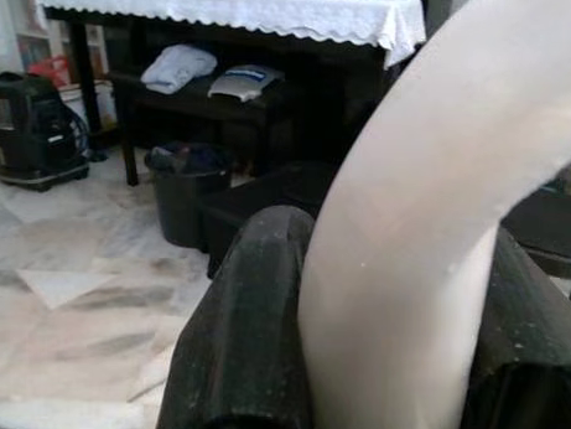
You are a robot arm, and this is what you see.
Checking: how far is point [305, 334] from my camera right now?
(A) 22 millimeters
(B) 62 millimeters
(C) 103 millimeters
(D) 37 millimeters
B
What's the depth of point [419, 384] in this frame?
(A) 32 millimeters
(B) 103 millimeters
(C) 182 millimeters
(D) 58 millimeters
D
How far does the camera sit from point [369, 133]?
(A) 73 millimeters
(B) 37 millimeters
A
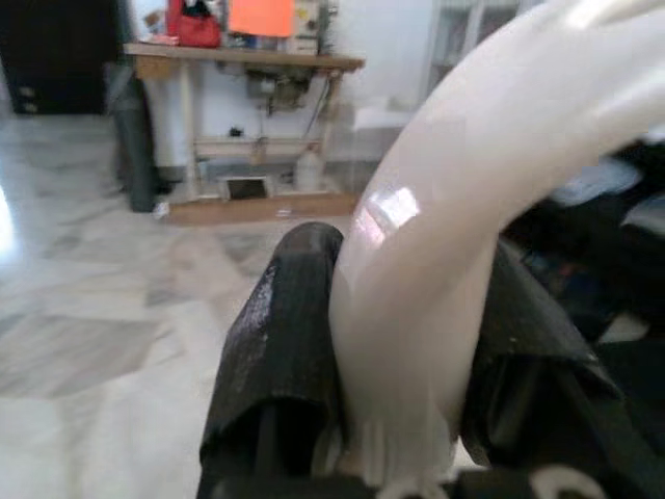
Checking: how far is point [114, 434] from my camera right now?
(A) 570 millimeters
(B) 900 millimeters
B
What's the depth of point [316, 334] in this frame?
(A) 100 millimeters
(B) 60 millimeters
B
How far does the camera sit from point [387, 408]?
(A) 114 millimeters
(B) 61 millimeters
B
